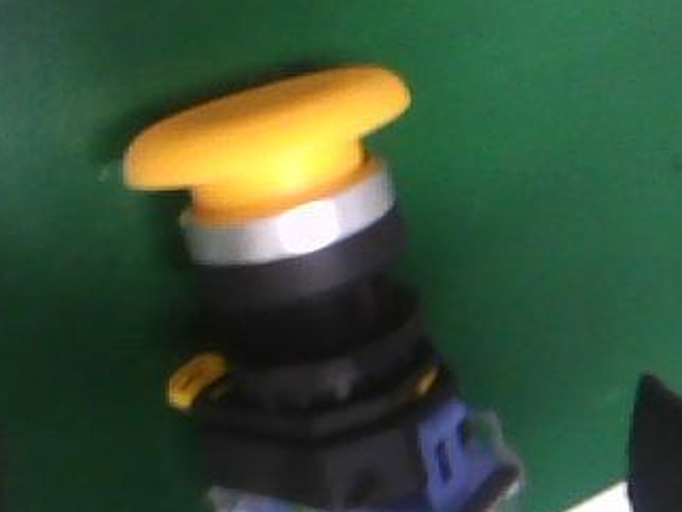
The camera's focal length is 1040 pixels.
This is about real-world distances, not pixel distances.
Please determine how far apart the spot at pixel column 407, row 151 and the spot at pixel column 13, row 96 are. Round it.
2 inches
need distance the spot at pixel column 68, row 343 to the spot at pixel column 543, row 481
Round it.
3 inches
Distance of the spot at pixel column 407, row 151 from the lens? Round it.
6 inches
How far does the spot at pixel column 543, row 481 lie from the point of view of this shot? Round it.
7 inches
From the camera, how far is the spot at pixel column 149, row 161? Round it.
5 inches
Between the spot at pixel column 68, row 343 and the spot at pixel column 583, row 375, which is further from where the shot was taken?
the spot at pixel column 583, row 375
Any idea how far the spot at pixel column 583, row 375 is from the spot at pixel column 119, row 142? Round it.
4 inches
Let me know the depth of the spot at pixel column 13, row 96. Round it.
5 inches
